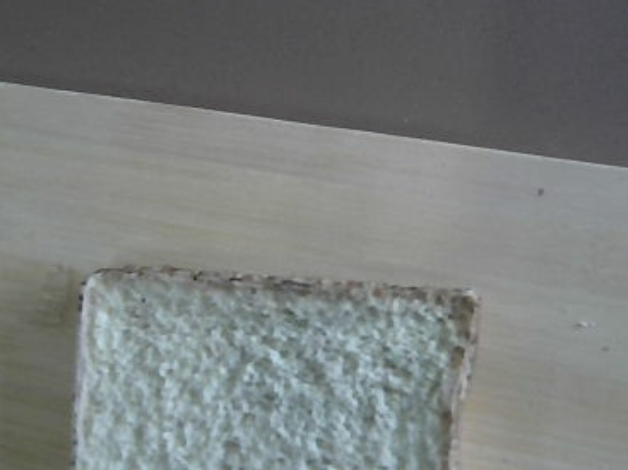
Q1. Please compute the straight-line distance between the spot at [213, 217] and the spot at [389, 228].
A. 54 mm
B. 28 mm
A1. A. 54 mm

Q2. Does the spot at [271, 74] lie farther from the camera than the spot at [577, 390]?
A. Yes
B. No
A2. A. Yes

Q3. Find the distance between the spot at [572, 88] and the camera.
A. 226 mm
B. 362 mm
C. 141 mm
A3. A. 226 mm

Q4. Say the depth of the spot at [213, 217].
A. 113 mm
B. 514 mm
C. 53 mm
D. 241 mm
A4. D. 241 mm

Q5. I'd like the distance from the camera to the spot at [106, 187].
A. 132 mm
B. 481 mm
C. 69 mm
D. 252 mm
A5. D. 252 mm

